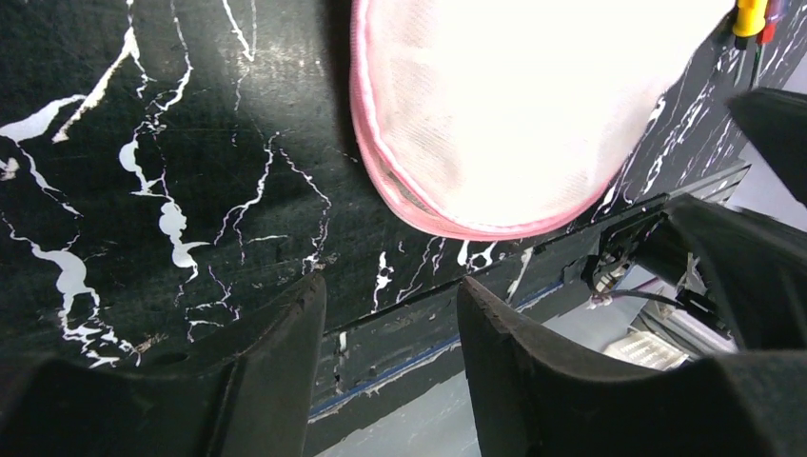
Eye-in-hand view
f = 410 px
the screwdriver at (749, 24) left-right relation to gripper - Right
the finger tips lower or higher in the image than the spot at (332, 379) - Higher
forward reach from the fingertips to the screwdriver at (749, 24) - 23.8cm
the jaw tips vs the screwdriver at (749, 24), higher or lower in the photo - Lower
